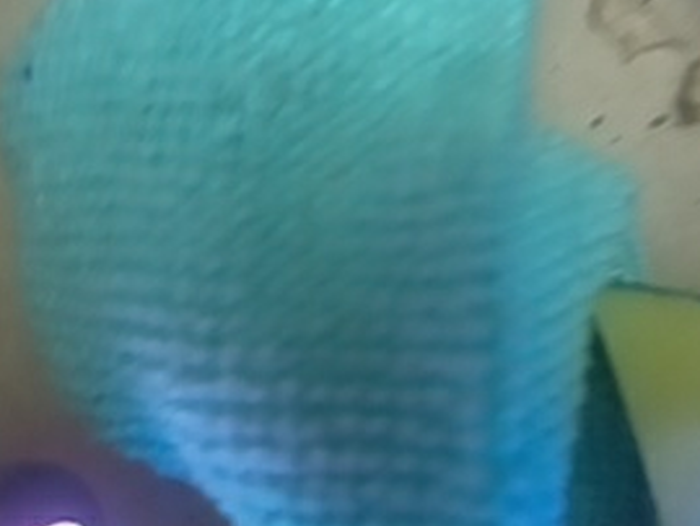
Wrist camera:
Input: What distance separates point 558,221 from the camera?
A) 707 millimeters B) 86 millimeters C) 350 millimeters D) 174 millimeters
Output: B) 86 millimeters
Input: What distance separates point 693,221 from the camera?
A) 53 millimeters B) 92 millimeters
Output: B) 92 millimeters
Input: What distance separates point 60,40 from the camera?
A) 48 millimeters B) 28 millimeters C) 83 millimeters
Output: C) 83 millimeters
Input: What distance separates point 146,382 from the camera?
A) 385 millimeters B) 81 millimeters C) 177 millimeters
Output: B) 81 millimeters
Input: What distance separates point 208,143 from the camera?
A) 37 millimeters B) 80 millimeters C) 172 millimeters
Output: B) 80 millimeters
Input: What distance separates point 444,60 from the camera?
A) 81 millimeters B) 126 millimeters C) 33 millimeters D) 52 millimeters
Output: A) 81 millimeters
